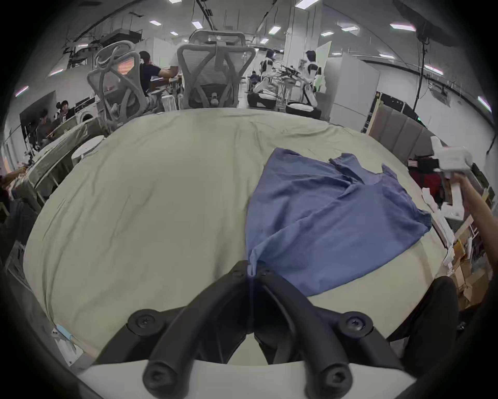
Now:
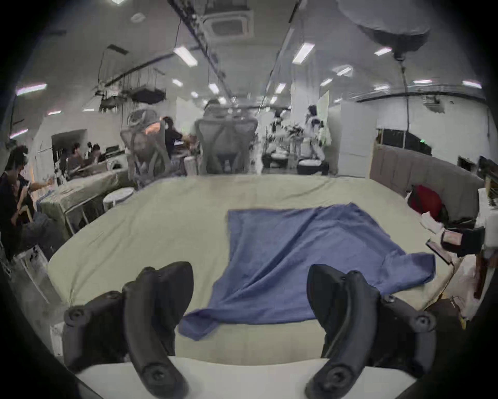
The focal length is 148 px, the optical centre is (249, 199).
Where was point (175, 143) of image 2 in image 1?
[151, 79]
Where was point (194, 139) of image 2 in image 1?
[175, 71]
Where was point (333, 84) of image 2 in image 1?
[334, 37]
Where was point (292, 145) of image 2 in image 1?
[281, 88]
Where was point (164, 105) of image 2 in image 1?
[139, 46]
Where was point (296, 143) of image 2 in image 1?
[287, 85]
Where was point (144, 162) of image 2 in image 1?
[115, 103]
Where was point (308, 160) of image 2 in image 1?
[298, 105]
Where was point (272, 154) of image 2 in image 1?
[259, 94]
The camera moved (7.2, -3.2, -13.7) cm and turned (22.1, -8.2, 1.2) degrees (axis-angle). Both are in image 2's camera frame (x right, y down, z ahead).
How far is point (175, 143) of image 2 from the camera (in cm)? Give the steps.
In image 1: (151, 79)
Lens distortion: too large to triangulate
Estimated depth: about 156.5 cm
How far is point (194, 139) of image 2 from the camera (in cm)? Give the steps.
In image 1: (175, 71)
Lens distortion: too large to triangulate
Estimated depth: about 134.6 cm
